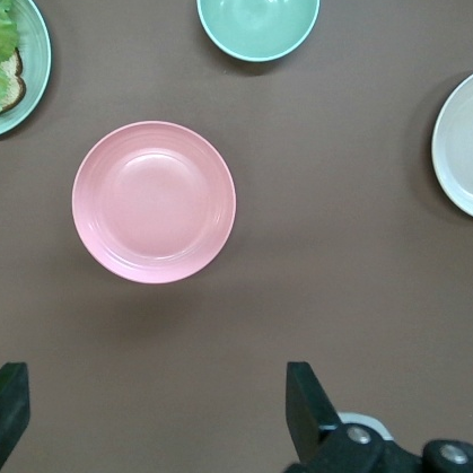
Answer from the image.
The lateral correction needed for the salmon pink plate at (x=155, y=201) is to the left.
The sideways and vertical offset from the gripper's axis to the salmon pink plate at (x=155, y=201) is 30 mm to the left and 35 mm up.
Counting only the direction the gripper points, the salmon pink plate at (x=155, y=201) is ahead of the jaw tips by 390 mm.
